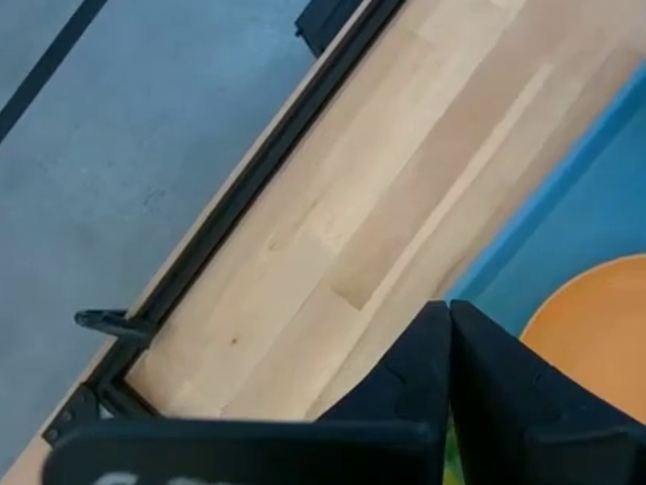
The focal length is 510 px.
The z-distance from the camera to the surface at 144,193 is 1601 mm.
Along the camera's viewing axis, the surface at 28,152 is 1754 mm out.
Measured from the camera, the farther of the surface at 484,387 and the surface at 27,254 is the surface at 27,254.
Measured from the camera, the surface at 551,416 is 56 mm away.
